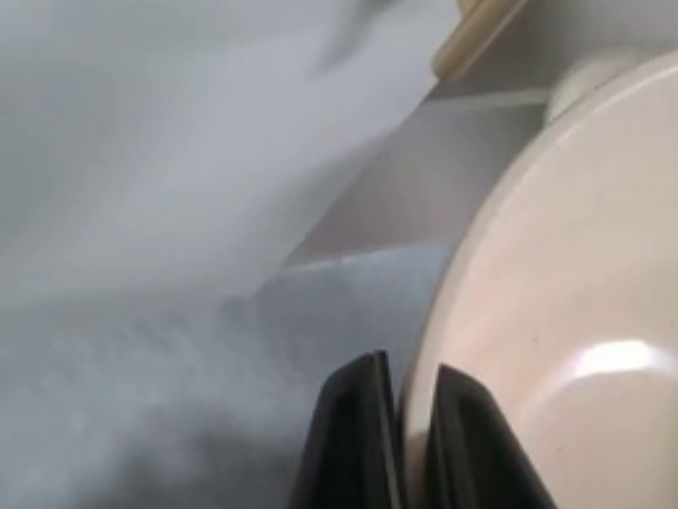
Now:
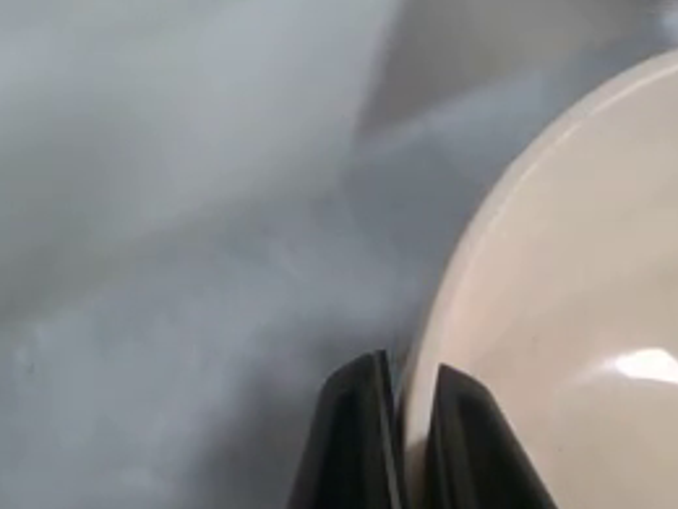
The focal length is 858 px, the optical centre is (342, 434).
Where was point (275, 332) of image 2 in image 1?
[163, 414]
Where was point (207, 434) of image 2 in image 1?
[75, 496]
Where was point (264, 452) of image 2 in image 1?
out of view
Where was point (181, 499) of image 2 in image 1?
out of view
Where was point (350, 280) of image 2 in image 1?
[244, 382]
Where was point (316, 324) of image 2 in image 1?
[204, 416]
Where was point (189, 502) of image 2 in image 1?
out of view
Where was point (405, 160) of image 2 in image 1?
[316, 288]
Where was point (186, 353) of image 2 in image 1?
[74, 415]
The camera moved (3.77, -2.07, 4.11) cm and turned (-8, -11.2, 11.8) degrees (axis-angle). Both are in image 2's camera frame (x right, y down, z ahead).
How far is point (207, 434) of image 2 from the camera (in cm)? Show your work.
Match in image 1: (75, 496)
Lens distortion: small
With the camera's turn undone = (75, 496) rotated by (8, 11.2, -11.8) degrees = (256, 411)
Parallax in x = 256 - 207 = 49 px
Pixels from centre = 256 - 342 = -86 px
Depth = (focal length × move right - pixels from centre × move ahead) / parallax = (858 × 3.77 - (-86) × 4.11) / 49 = (3234.66 - (-353.46)) / 49 = 3588.12 / 49 = 73.2 cm
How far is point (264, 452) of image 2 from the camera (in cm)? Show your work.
Match in image 1: out of view, so can't triangulate
Depth ≈ 74.0 cm
